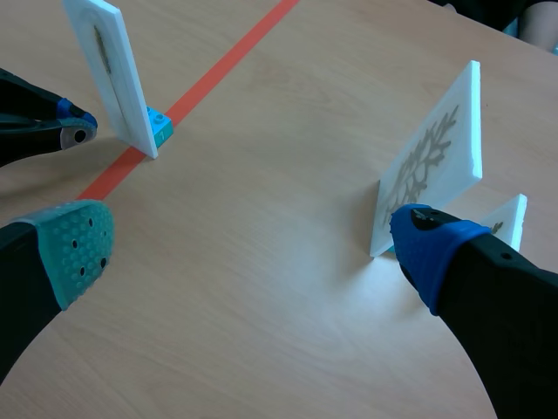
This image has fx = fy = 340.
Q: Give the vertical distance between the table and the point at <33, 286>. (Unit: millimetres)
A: 209 millimetres.
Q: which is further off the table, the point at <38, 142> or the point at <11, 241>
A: The point at <11, 241>.
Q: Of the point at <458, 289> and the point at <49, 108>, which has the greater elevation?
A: The point at <458, 289>.
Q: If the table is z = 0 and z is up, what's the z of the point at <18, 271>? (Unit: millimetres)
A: 215 millimetres.
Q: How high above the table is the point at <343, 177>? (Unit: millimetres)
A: 0 millimetres.
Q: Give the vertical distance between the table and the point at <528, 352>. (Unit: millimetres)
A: 235 millimetres.
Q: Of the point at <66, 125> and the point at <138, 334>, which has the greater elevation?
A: The point at <66, 125>.
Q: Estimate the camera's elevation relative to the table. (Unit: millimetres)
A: 298 millimetres.
